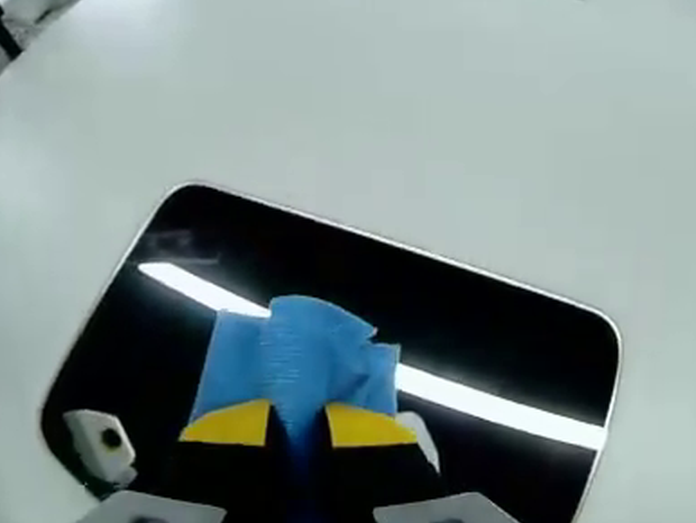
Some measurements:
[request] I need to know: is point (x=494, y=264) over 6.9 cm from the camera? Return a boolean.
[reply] true
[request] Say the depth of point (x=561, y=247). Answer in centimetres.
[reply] 15.5 cm.
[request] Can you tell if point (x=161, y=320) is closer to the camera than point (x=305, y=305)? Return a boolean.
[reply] false
